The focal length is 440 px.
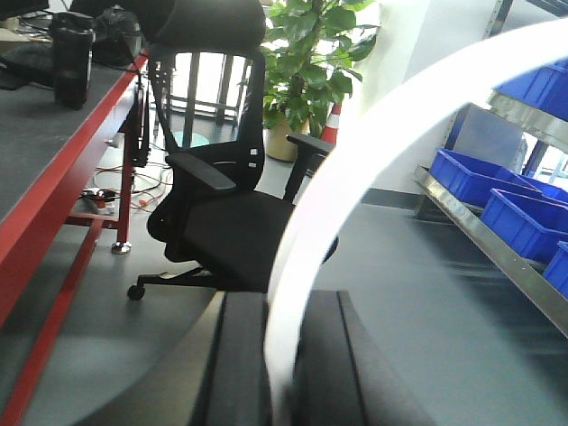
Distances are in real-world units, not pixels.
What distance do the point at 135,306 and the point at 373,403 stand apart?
1.63 metres

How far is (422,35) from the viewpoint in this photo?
224.2 centimetres

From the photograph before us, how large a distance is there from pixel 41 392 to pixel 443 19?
227.3 centimetres

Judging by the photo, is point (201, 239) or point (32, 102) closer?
point (32, 102)

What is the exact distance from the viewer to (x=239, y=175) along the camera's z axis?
5.333 feet

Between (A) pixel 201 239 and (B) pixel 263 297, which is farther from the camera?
(A) pixel 201 239

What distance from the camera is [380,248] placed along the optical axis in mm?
2303

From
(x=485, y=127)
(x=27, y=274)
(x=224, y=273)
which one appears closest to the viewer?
(x=27, y=274)

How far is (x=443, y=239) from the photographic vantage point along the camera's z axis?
2.55 meters

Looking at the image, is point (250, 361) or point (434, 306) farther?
point (434, 306)

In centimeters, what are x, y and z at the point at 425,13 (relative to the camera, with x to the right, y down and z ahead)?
(69.9, -98.8, 220.4)

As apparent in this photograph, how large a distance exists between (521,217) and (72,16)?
1.72m

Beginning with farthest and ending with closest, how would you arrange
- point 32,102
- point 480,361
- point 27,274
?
point 480,361 → point 32,102 → point 27,274

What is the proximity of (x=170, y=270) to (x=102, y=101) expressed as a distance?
857 mm

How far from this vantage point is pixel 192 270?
1650 mm

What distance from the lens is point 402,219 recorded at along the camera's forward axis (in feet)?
8.68

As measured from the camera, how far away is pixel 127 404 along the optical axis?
0.225 feet

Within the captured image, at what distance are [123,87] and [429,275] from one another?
1634mm

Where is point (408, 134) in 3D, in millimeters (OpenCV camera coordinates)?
(25, -16, 89)

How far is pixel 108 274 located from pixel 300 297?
174.5 cm

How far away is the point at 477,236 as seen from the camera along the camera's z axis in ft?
6.57

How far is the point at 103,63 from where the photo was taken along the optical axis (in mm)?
1371

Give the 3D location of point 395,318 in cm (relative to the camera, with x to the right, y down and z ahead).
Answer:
(45.3, 42.8, 185.5)
